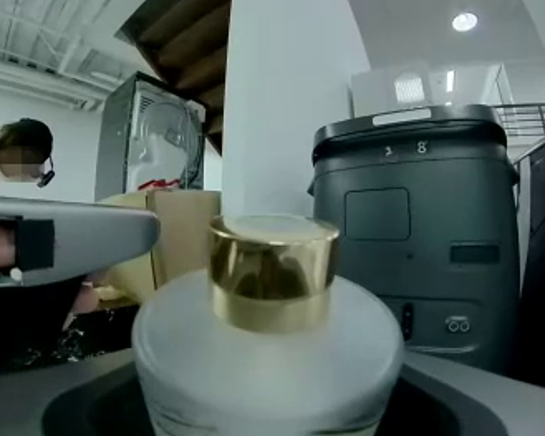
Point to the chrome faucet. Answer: chrome faucet not found
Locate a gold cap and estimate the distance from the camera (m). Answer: (270, 272), 0.05 m
